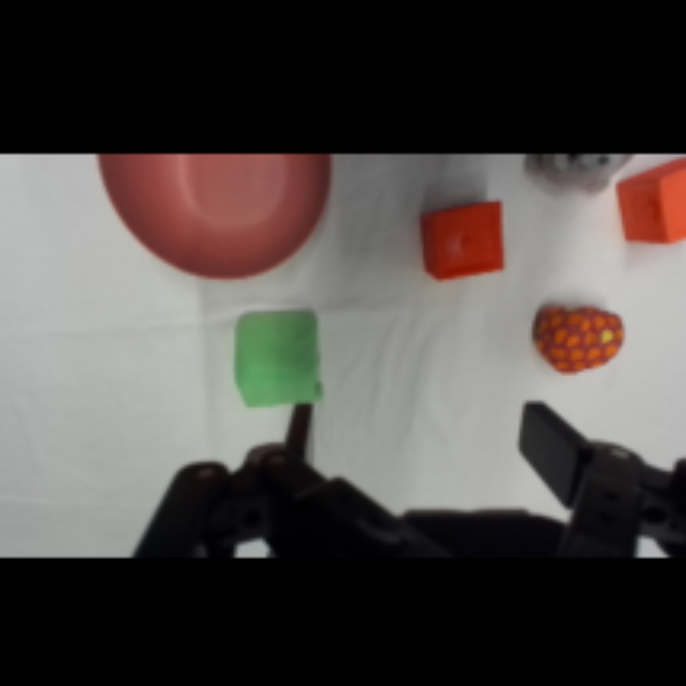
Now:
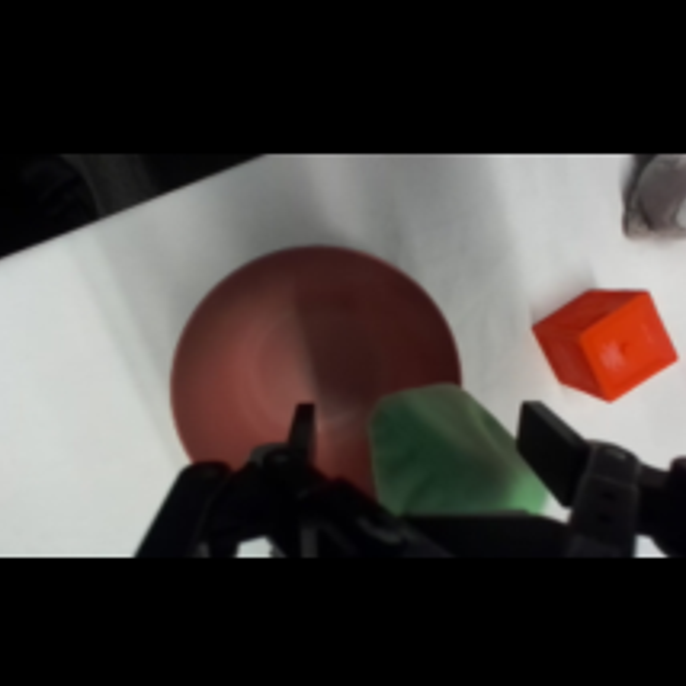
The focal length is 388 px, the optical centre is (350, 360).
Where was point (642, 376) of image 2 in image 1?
[471, 270]
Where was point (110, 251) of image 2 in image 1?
out of view
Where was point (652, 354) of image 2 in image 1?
[486, 256]
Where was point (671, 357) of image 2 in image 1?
[499, 264]
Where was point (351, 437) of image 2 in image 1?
[244, 238]
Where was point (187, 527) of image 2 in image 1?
on the gripper
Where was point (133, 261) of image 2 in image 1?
out of view
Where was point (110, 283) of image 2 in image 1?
out of view
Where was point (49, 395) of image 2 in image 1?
out of view
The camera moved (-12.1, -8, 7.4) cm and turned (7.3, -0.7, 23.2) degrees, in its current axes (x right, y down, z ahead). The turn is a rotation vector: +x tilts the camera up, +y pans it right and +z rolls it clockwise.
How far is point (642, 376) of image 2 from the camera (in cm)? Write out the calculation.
In image 1: (471, 270)
Lens distortion: small
With the camera's turn undone = (471, 270) rotated by (-7.3, 0.7, -23.2) degrees = (438, 279)
Parallax in x = 438 - 642 = -204 px
Pixels from centre = 438 - 350 = 88 px
Depth = (focal length × move right - pixels from centre × move ahead) / parallax = (388 × (-12.1) - 88 × 7.4) / (-204) = (-4694.8 - 651.2) / (-204) = -5346 / (-204) = 26.2 cm
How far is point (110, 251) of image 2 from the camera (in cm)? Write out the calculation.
In image 1: out of view, so can't triangulate
Depth by eye ≈ 26.2 cm
